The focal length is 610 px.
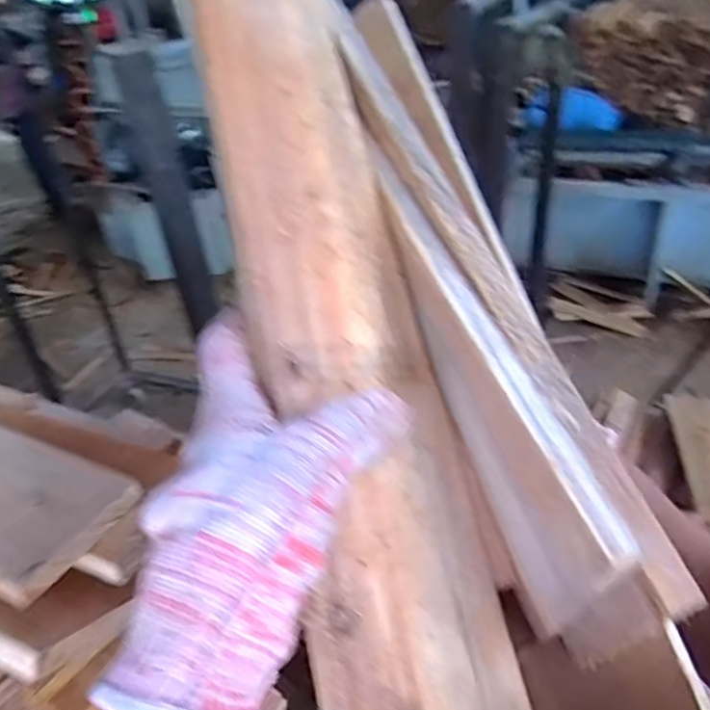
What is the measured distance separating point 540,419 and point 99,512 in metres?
0.245

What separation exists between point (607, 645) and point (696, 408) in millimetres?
1727

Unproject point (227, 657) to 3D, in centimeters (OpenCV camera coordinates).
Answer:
(-4.0, 9.4, 18.7)

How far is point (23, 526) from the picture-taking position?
31.9cm

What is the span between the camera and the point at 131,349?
269.2 centimetres

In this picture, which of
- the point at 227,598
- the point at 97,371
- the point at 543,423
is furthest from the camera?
the point at 97,371

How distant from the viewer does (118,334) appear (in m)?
2.694

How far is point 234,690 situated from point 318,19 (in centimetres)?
35.0

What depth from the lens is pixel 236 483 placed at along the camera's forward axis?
0.661 ft

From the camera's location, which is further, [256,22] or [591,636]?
[256,22]

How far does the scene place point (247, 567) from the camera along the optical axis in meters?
0.189

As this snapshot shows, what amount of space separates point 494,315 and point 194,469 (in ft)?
0.464

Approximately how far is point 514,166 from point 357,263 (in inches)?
105.19

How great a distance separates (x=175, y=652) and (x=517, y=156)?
9.121ft

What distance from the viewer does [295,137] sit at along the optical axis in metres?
0.309

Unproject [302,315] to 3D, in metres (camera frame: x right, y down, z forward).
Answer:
(-0.023, -0.017, 0.263)

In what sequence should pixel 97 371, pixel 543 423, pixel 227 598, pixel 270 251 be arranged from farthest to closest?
pixel 97 371, pixel 270 251, pixel 543 423, pixel 227 598

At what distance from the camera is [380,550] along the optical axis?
0.765 feet

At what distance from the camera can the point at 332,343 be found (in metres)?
0.266

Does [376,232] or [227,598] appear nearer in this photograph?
[227,598]

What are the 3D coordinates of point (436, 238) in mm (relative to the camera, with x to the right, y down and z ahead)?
(39, -56, 293)

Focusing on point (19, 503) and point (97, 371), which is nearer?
point (19, 503)

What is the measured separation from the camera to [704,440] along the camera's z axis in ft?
5.335
